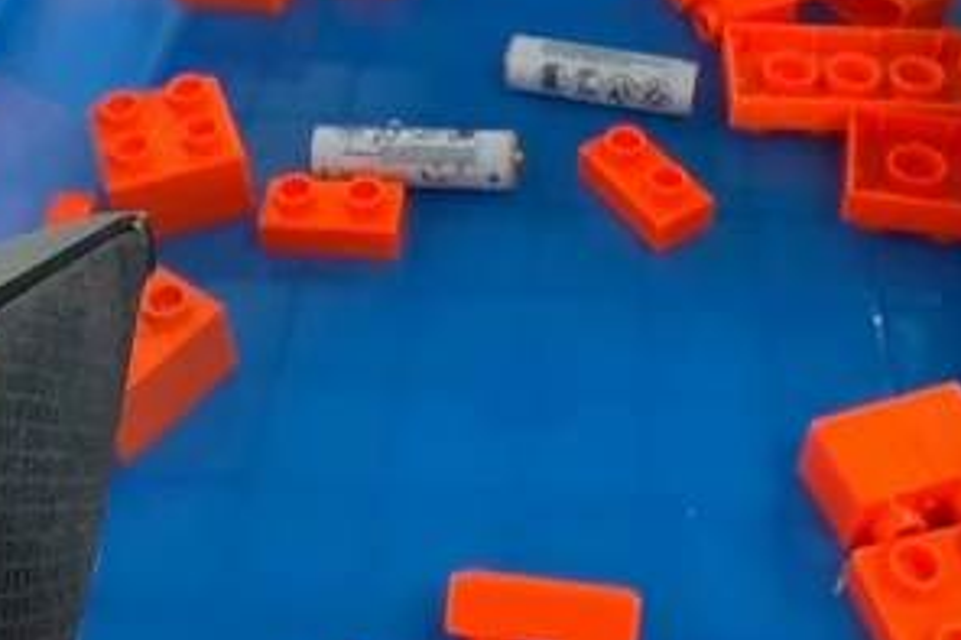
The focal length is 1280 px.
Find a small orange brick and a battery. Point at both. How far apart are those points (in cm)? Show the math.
Small orange brick: pixel (628, 173), depth ≈ 28.1 cm
Battery: pixel (579, 73), depth ≈ 30.4 cm
Gap across the image ≈ 2.5 cm
Depth gap = 30.4 − 28.1 = 2.3 cm
Distance = √(gap across the image² + depth gap²) = √(2.5² + 2.3²) = 3.4 cm
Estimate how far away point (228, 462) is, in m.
0.239
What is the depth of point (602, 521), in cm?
22.7
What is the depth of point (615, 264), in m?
0.273
